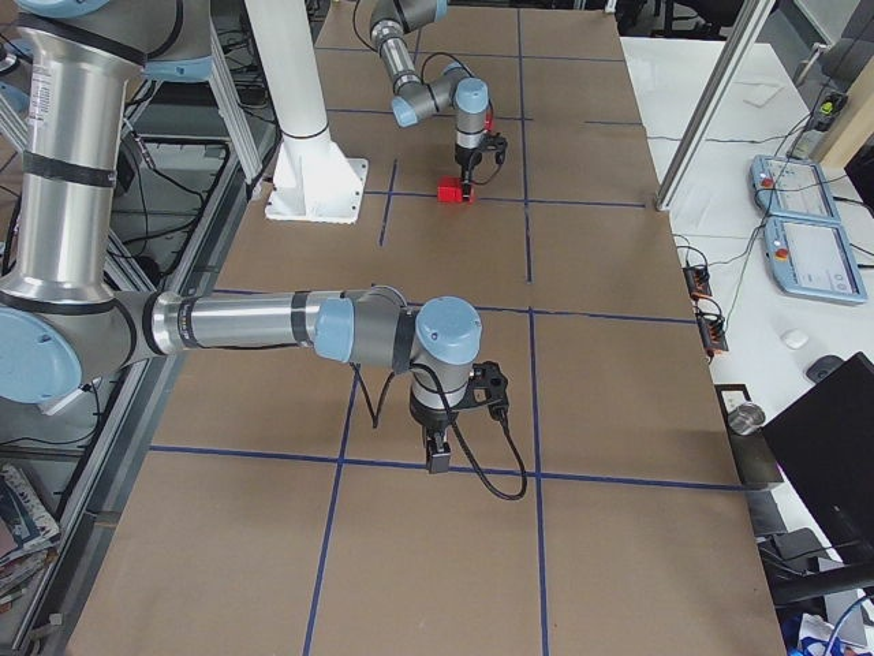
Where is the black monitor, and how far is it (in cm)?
(825, 439), 85.5 cm
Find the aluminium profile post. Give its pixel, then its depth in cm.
(754, 21), 101.5 cm
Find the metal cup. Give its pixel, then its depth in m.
(744, 418), 1.087 m
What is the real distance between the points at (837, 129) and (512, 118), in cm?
104.8
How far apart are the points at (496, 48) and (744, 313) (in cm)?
134.5
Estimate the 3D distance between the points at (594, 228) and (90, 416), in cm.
187.8
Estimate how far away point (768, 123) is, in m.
1.865
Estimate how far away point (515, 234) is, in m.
1.390
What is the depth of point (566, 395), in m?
1.110
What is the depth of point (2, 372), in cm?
57.2
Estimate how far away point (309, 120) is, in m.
1.242
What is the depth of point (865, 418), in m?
0.772
